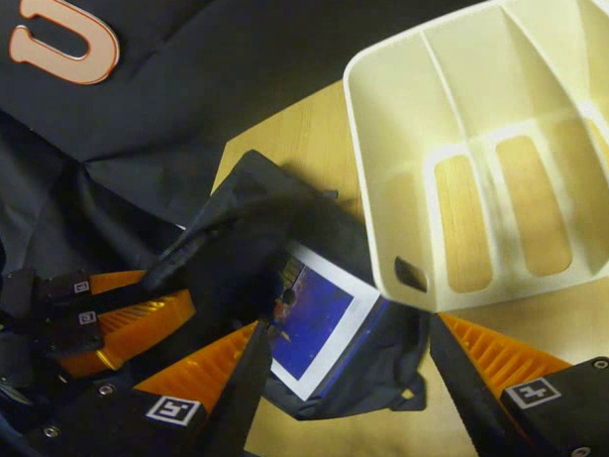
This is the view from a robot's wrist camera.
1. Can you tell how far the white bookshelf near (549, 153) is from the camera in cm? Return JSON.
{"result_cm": 26.1}
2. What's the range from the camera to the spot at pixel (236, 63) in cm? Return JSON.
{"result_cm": 50.9}
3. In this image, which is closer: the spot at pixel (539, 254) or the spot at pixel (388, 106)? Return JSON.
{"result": "spot at pixel (539, 254)"}
